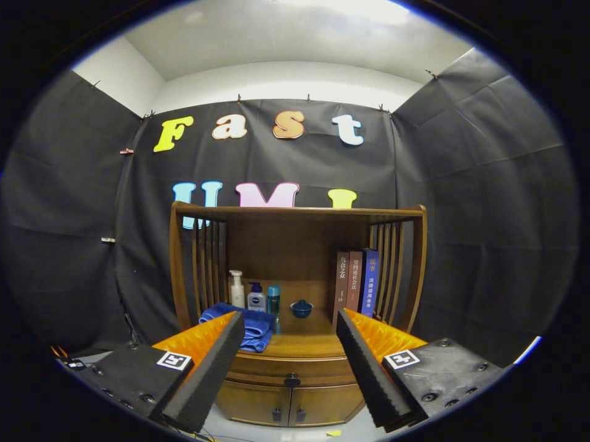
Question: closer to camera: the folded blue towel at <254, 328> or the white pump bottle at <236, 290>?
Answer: folded blue towel

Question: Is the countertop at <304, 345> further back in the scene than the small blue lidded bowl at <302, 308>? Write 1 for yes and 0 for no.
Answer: 0

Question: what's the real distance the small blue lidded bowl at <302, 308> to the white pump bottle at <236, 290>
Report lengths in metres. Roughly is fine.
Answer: 0.22

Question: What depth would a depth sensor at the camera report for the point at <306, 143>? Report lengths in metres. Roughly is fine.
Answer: 1.16

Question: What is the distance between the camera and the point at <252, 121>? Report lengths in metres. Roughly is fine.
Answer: 1.16

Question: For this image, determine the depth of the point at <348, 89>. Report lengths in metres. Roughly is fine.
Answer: 1.31

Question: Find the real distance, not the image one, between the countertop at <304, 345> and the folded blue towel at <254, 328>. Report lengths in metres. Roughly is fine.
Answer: 0.14

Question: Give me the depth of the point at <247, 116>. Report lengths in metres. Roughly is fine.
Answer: 1.17

